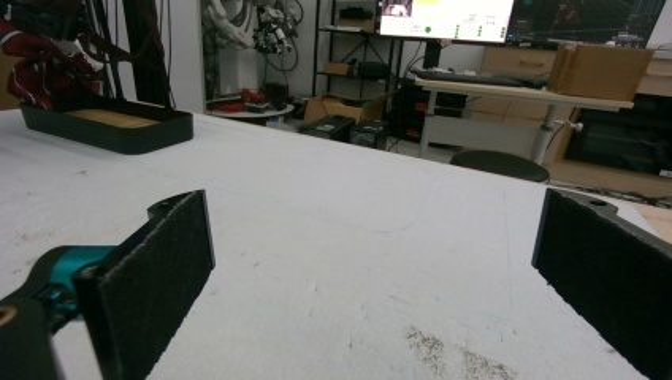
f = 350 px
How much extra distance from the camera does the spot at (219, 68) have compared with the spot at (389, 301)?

279.8 cm

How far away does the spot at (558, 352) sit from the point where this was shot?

17.0 cm

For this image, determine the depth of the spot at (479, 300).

20.1 cm

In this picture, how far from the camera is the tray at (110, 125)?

36.0 cm

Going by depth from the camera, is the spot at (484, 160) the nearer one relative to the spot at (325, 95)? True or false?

true

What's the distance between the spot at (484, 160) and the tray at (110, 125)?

112.0 cm

